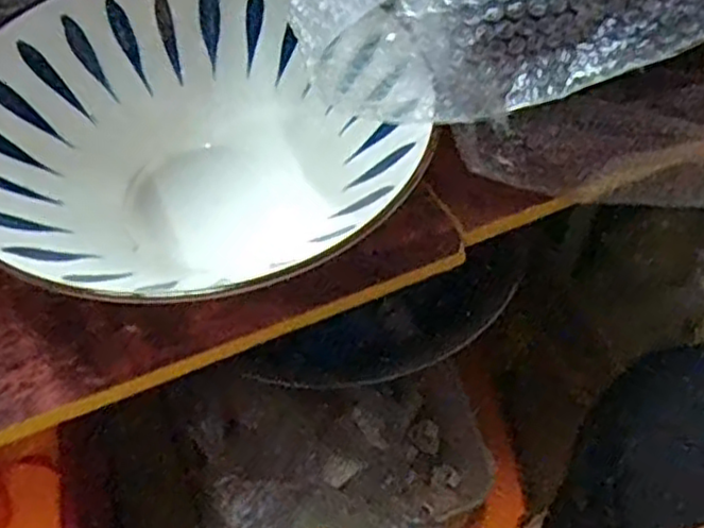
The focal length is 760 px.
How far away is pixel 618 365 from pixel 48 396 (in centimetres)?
52.5

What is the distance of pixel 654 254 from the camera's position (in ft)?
2.156

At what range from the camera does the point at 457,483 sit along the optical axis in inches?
27.26

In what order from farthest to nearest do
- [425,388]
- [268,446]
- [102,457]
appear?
[425,388] > [268,446] > [102,457]

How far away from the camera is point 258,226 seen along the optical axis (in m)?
0.339

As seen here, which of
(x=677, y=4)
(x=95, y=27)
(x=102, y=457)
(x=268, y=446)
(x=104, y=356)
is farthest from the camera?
(x=268, y=446)

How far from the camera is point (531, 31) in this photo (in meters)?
0.261

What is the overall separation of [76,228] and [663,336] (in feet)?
1.743

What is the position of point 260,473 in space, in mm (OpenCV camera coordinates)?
(-67, 153, 562)

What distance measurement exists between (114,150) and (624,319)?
489 millimetres

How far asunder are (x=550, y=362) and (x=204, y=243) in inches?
17.52

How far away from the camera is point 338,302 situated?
0.336m

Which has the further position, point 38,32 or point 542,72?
point 38,32

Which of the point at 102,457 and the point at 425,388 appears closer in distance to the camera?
the point at 102,457

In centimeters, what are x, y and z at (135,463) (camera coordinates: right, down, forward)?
(-14.8, 13.7, 52.6)

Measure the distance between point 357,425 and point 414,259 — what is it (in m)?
0.342

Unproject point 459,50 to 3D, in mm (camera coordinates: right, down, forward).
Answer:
(37, -74, 261)

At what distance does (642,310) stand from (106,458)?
0.457 metres

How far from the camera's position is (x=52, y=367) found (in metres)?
0.310

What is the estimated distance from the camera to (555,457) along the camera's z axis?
69.2 cm

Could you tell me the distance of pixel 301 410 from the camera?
61.5 cm

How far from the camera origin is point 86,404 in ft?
0.998

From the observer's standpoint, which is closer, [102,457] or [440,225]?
[440,225]
